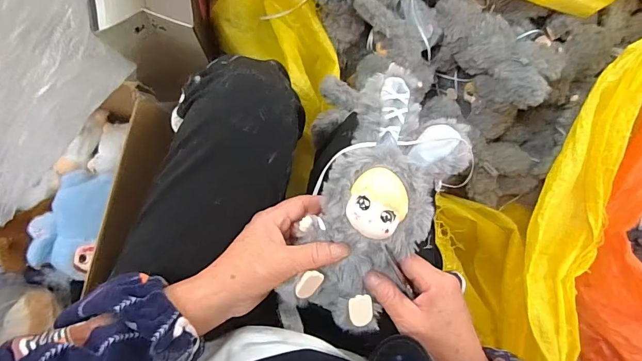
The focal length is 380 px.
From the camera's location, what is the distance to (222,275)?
29.7cm

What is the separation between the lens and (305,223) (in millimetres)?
317

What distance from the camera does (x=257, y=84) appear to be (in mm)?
322

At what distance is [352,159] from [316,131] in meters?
0.17

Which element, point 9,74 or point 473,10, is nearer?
point 9,74

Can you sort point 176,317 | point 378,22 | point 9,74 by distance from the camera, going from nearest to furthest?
point 176,317
point 9,74
point 378,22

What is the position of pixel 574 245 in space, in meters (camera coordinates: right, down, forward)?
(0.369, 0.094, 0.556)

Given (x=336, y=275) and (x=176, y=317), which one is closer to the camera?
(x=176, y=317)

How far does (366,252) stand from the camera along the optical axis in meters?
0.32

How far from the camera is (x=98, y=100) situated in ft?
1.36

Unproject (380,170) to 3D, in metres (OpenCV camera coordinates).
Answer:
(0.050, -0.009, 0.323)

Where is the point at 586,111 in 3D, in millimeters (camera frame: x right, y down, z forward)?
(374, -98, 540)

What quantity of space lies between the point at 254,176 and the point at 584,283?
59.5cm

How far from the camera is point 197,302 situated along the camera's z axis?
289mm

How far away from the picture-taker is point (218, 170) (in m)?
0.32

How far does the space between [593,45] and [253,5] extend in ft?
1.87

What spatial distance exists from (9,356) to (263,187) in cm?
20.9

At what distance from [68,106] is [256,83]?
7.72 inches

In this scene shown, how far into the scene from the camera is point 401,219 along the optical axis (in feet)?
1.05

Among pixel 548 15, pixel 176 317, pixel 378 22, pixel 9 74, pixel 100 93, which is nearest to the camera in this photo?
pixel 176 317

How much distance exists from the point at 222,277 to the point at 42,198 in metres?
0.54

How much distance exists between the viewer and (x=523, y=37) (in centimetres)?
64.9
